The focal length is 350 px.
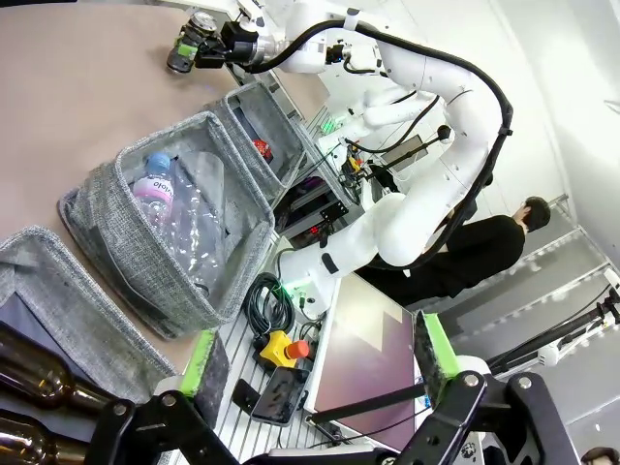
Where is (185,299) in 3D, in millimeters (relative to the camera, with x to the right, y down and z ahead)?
(-130, 64, 347)

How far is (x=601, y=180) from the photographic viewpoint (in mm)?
2480

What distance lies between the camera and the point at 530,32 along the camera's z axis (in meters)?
2.389

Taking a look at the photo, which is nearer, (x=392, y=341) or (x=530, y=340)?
(x=530, y=340)

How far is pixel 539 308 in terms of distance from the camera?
2710mm

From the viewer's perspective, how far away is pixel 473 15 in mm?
2641

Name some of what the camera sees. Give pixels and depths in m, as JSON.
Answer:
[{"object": "held can", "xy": [183, 54], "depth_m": 0.605}, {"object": "basket", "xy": [254, 115], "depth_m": 0.864}]

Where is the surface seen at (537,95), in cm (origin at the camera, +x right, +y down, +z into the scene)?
(235.7, -147.9, 290.6)

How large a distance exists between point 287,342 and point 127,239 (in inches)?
19.71

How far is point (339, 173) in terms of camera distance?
198.2 centimetres

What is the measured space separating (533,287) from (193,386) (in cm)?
364.9

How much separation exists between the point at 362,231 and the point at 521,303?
2.872 m

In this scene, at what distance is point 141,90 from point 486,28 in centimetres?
343.5

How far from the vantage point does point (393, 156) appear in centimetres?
249.0

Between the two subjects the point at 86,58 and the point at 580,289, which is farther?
the point at 580,289

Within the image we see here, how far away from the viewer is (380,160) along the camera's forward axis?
2.518 m

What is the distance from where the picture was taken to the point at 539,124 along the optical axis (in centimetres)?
306.4

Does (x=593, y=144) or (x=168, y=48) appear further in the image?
(x=593, y=144)
